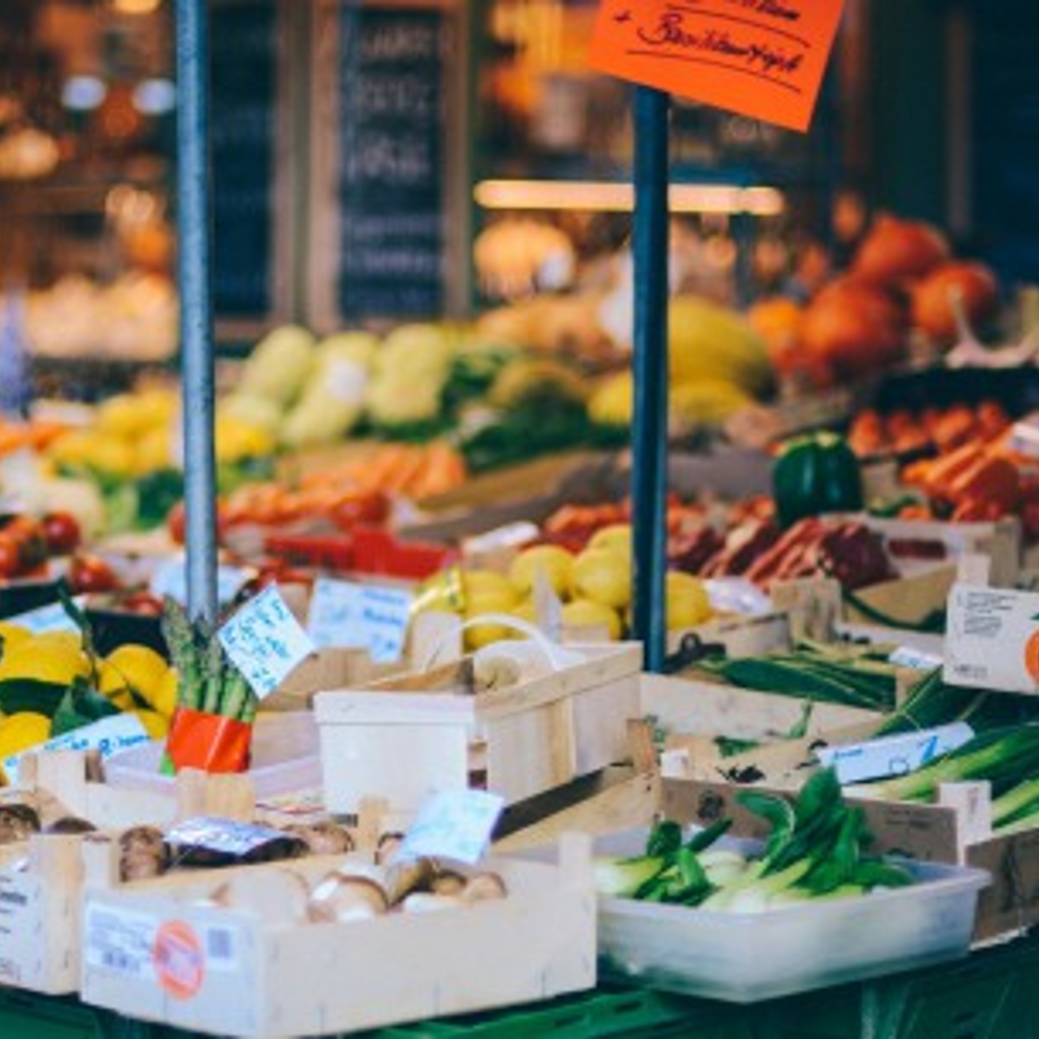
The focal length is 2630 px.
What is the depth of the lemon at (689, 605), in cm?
523.8
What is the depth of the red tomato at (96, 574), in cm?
621.9
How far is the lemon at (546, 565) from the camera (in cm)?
548.8
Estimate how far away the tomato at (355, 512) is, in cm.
699.6
